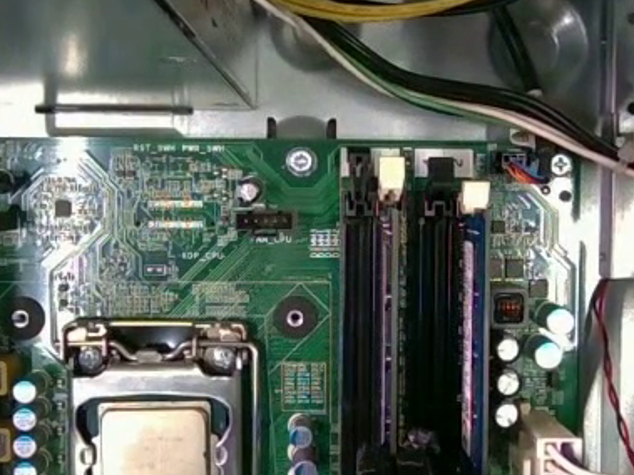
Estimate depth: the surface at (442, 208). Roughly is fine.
17 centimeters

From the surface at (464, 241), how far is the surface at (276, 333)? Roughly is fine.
6 centimeters

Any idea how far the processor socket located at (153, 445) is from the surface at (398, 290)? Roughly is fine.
8 centimeters

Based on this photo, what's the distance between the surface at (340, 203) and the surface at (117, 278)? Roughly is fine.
6 centimeters

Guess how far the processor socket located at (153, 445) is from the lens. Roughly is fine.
18 centimeters

